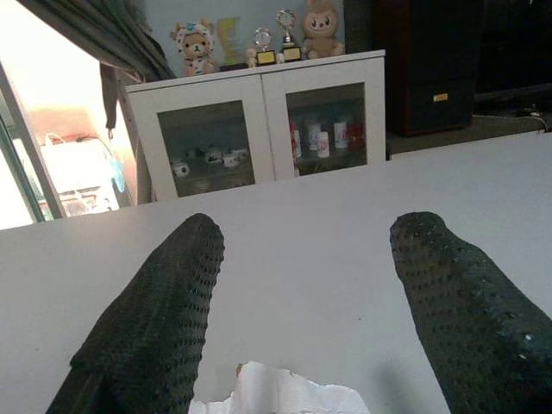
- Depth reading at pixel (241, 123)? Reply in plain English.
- I'd say 38.0 inches.
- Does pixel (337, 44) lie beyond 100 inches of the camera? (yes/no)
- No.
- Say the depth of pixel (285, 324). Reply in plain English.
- Somewhere near 8.8 inches.
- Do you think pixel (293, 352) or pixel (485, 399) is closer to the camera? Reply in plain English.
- Pixel (485, 399), by the look of it.
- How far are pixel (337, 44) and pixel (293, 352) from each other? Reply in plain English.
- They're about 44.5 inches apart.
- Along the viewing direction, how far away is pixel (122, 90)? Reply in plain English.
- Maybe 45.4 inches.
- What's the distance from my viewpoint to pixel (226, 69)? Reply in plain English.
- Its depth is about 43.3 inches.
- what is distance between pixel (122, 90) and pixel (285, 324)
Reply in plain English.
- Estimated: 45.7 inches.
